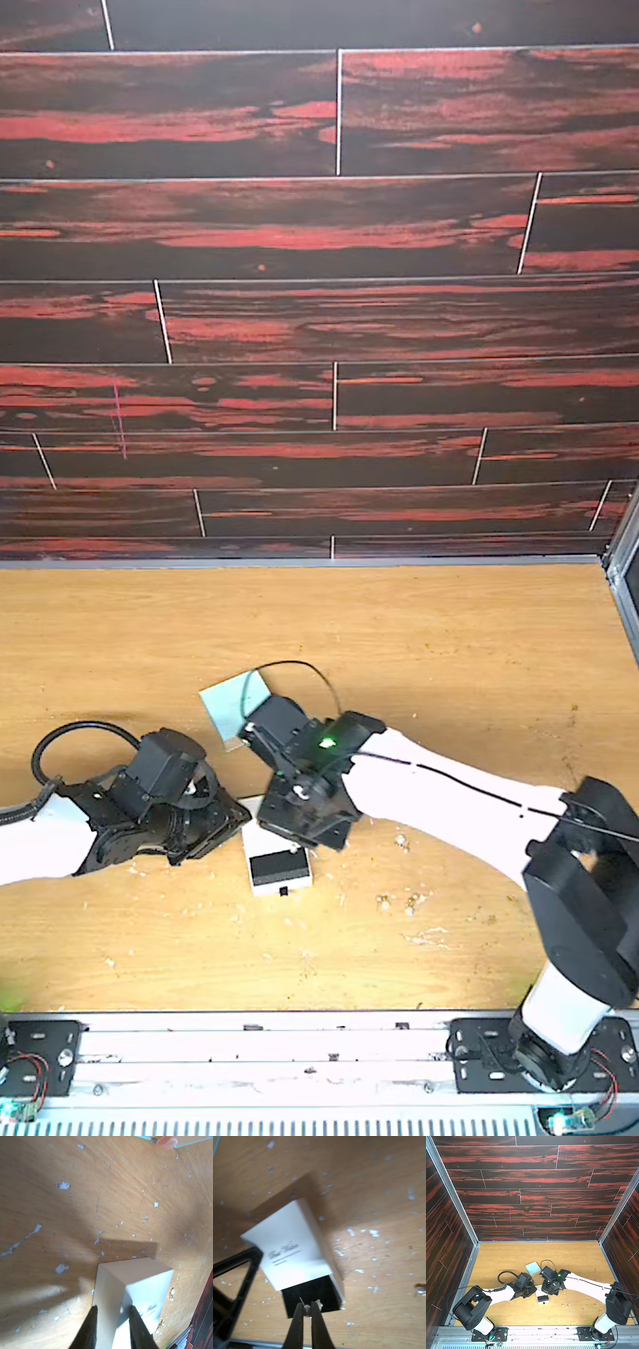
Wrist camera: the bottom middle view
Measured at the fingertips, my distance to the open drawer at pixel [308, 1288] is 1.8 inches.
